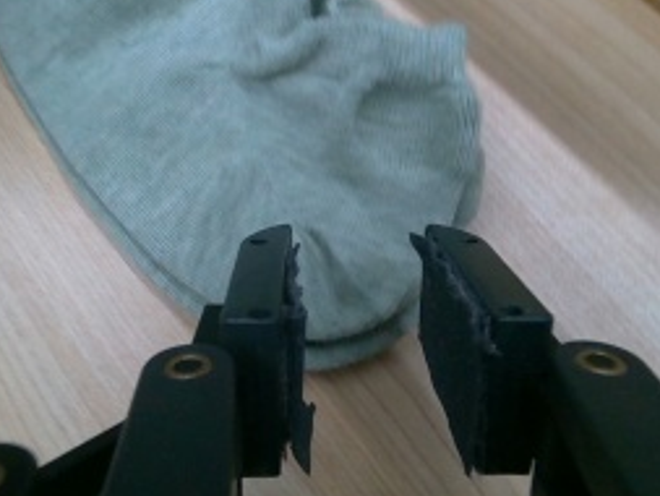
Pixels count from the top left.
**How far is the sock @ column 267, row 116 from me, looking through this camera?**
Depth: 120 mm.

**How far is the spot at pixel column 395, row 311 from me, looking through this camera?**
Depth: 107 mm.

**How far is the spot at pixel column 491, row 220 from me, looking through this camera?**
Depth: 130 mm.

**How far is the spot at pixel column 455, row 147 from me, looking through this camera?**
Depth: 108 mm.

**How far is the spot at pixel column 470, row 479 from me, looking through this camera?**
Depth: 117 mm.

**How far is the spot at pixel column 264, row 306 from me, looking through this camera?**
Depth: 69 mm.

